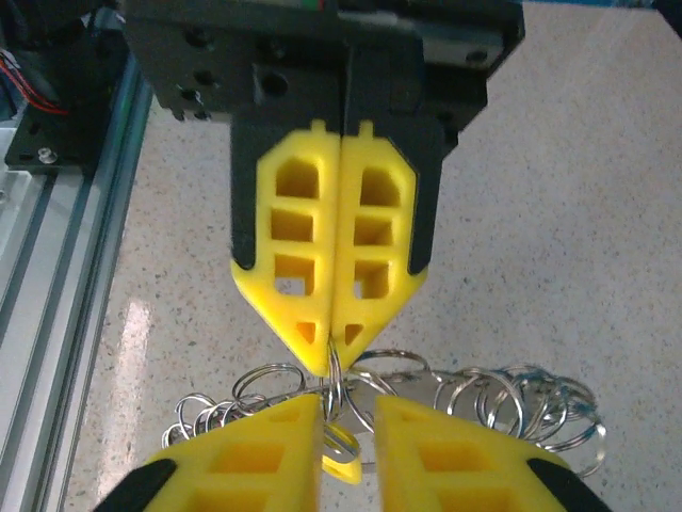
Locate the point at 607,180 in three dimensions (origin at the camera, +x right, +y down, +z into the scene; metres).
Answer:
(0.276, -0.083, 0.430)

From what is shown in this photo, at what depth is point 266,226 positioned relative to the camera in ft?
0.33

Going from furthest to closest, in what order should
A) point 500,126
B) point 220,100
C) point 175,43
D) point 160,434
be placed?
point 500,126 > point 160,434 > point 220,100 > point 175,43

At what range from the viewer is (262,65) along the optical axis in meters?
0.10

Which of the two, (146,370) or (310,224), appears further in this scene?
(146,370)

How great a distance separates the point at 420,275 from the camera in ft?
0.35

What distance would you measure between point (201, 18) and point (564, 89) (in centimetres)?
53.6

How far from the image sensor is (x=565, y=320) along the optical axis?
34.0cm

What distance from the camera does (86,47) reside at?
13.95 inches

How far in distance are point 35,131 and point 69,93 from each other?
0.152ft

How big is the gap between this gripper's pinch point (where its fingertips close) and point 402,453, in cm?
2.9

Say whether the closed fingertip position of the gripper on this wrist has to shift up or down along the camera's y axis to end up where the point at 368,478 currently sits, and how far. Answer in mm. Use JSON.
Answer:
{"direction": "down", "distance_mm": 105}

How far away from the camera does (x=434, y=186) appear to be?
0.10 meters

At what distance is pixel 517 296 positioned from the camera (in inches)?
13.67

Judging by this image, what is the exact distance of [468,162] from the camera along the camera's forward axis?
0.42 meters

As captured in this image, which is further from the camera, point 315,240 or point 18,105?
point 18,105

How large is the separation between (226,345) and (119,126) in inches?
9.70

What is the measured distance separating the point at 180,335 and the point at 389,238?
237mm

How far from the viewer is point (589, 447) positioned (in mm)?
291

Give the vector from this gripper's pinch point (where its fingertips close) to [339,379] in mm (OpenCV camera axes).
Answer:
(-2, -3, 17)

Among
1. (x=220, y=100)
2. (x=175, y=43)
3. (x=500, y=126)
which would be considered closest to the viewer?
(x=175, y=43)

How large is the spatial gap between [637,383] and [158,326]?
36.5cm

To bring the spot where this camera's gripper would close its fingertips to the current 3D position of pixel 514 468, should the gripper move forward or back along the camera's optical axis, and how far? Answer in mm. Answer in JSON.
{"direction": "back", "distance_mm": 33}

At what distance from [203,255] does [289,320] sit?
0.818 ft

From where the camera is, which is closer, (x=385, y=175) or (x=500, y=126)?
(x=385, y=175)

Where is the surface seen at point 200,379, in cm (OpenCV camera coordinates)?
(-9.7, 8.1, 28.4)

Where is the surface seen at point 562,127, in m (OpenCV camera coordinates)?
(0.248, -0.150, 0.467)
